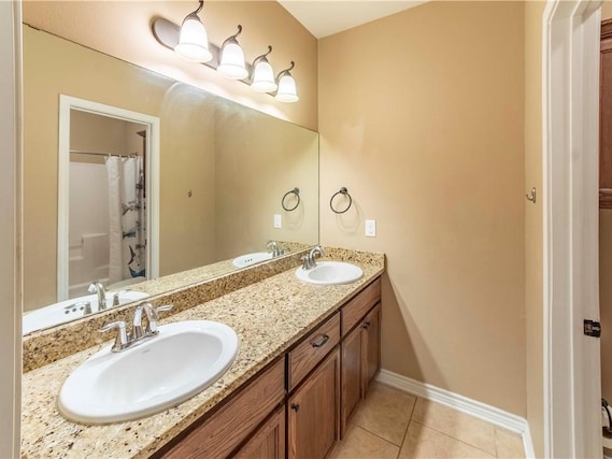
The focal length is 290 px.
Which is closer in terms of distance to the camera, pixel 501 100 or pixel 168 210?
pixel 168 210

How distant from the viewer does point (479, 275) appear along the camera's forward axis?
1760 millimetres

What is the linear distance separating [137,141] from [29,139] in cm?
36

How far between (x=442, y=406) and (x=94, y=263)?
213 centimetres

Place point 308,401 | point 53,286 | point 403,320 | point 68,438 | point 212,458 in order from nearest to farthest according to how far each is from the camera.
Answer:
point 68,438 → point 212,458 → point 53,286 → point 308,401 → point 403,320

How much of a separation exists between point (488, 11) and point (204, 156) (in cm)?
180

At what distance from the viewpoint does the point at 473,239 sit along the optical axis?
1760 millimetres

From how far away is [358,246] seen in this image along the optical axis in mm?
2181

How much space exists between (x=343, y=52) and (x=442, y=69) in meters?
0.75

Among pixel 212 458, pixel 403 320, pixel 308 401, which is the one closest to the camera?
pixel 212 458

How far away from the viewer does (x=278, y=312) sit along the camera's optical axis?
4.22 ft

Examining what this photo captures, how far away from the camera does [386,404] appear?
1904mm

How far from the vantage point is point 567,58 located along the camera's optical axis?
3.35 feet

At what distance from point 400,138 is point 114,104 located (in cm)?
163

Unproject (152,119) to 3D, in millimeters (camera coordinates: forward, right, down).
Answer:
(1270, -684, -487)

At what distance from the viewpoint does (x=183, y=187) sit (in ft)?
4.71

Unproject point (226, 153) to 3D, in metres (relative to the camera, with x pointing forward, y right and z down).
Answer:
(1.66, -0.46, -0.44)

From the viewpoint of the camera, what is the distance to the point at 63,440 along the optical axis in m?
0.61

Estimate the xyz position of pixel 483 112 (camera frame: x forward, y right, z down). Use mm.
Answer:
(1692, 1032, -682)

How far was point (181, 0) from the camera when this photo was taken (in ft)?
4.30

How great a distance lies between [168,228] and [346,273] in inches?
46.5

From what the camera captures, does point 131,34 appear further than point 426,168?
No

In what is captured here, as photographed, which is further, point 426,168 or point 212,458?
point 426,168
